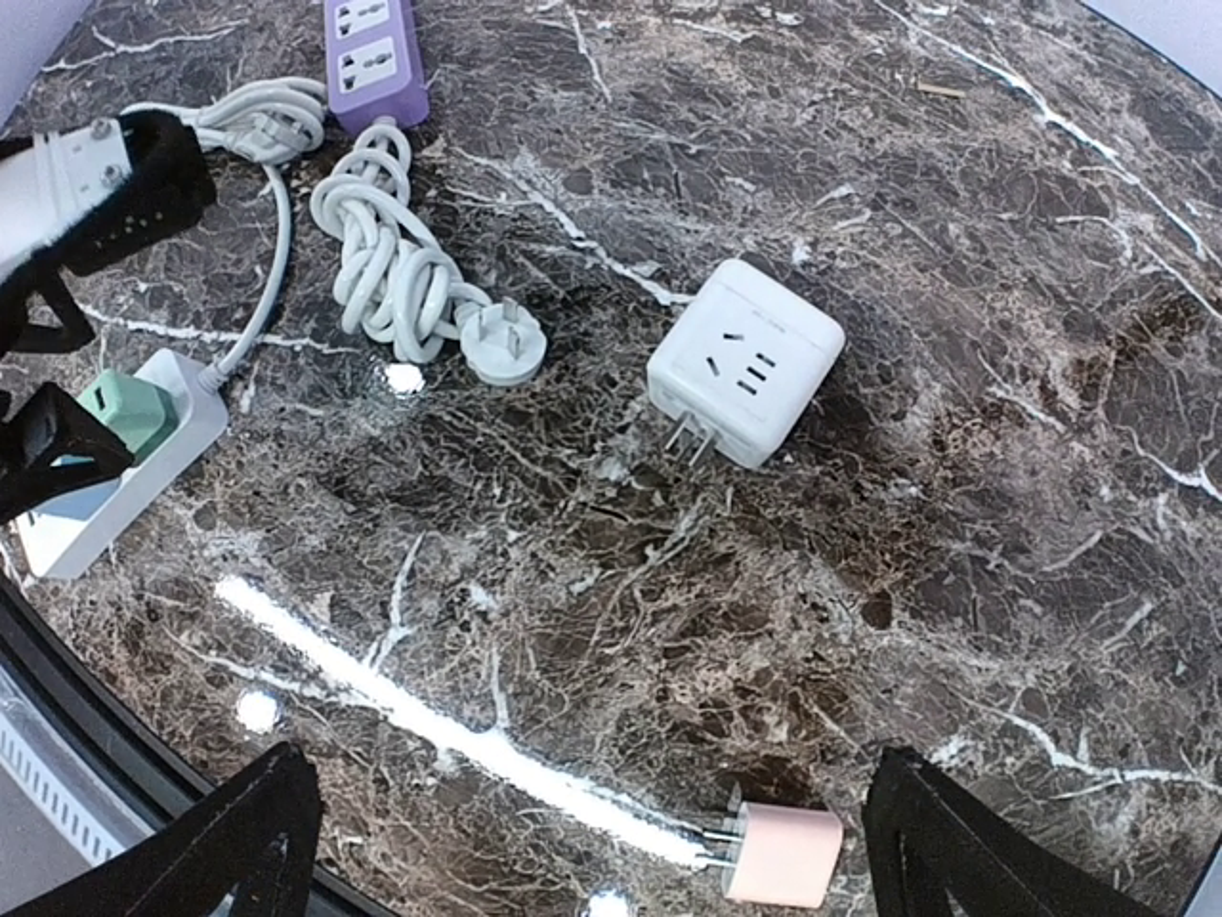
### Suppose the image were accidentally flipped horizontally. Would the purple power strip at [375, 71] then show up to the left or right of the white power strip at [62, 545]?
Left.

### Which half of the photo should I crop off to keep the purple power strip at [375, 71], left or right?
Right.

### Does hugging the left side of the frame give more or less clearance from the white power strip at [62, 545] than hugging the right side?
Less.

